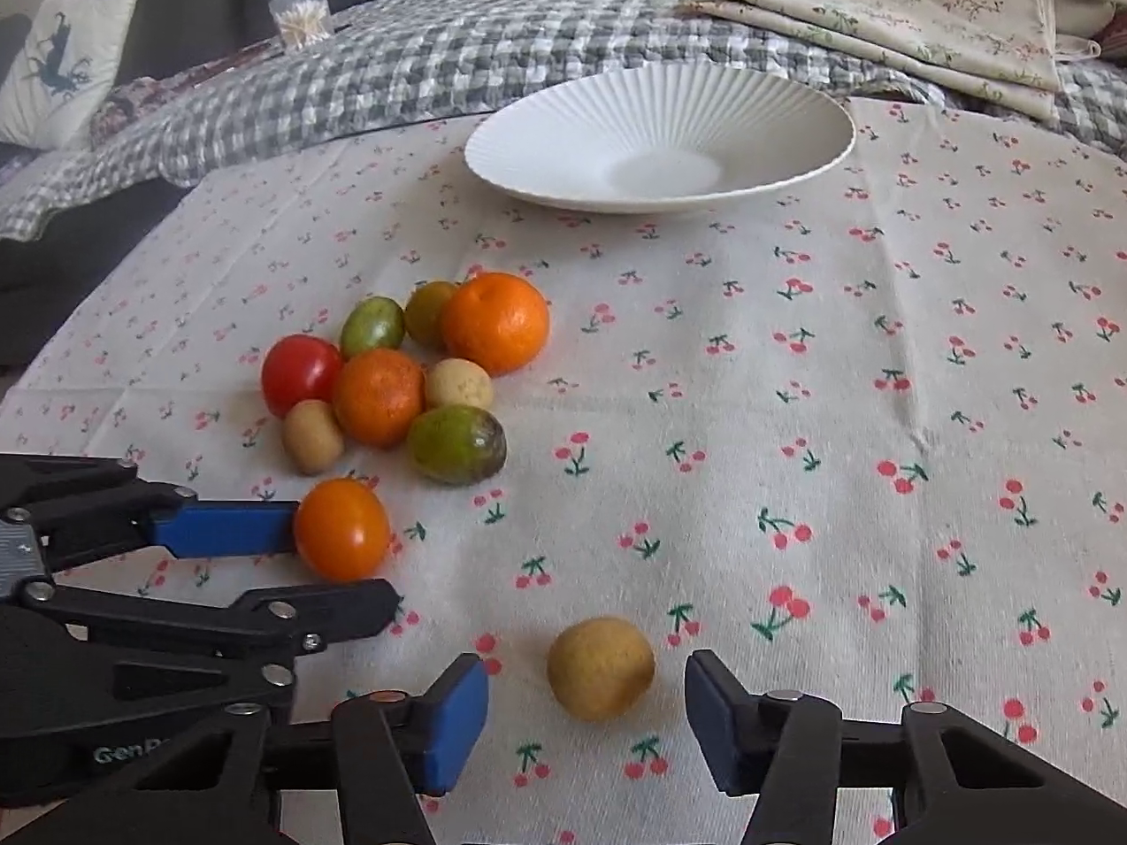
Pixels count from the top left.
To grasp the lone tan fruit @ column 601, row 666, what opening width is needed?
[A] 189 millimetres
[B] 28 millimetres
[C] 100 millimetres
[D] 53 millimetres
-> B
